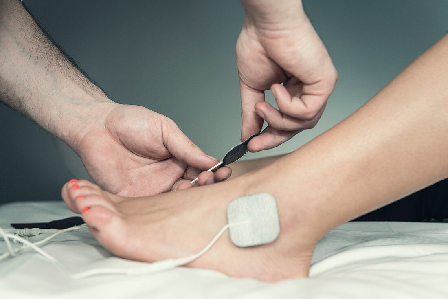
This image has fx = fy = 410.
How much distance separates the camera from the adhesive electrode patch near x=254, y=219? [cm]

37.3 cm

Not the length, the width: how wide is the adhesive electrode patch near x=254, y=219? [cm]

5.3 cm

